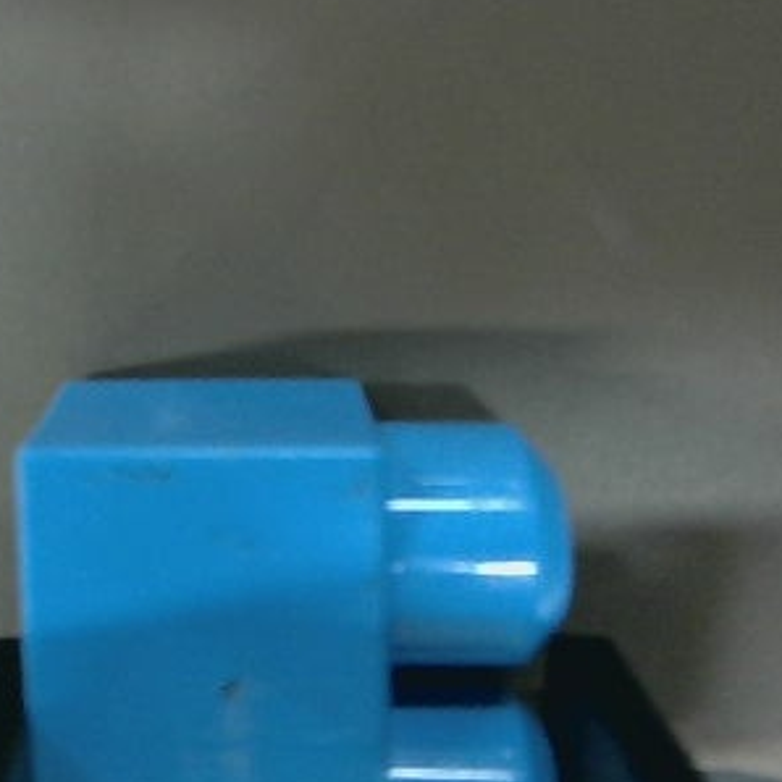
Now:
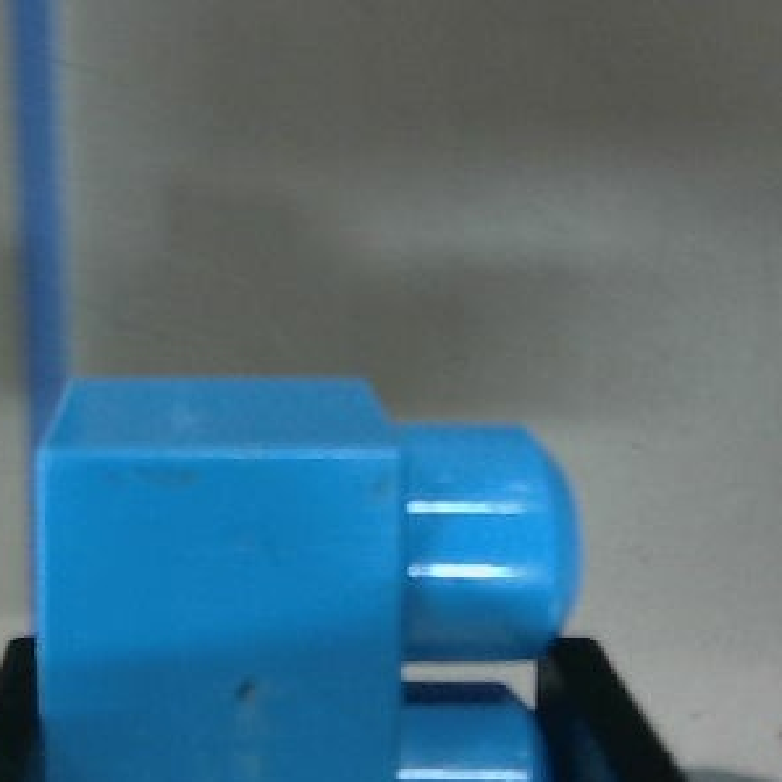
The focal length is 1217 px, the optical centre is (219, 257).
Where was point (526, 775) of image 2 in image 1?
moved
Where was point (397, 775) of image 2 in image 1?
moved
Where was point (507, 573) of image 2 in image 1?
moved
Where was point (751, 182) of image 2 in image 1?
hidden
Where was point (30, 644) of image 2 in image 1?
on the gripper
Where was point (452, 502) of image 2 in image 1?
moved
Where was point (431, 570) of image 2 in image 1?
moved
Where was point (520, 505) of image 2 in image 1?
moved
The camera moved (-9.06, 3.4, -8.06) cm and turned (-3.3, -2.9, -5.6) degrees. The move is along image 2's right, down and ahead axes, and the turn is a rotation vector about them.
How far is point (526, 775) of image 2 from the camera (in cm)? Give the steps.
In image 1: it moved, so can't triangulate
Depth by eye ≈ 13.6 cm
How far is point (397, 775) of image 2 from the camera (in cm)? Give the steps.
In image 1: it moved, so can't triangulate
Depth by eye ≈ 12.7 cm
